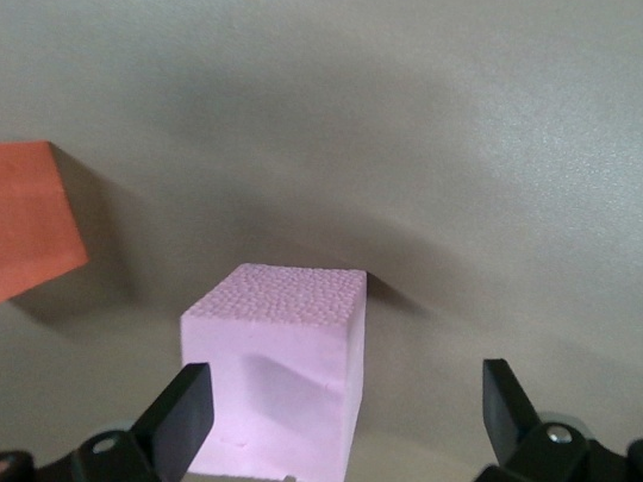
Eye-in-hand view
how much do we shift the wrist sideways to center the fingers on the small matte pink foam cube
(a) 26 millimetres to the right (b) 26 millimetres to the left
(b)
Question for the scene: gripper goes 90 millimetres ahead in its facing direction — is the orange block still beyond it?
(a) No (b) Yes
(a)
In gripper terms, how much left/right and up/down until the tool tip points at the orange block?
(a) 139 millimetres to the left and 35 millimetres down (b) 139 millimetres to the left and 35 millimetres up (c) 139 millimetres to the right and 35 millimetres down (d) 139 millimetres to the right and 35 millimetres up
(b)
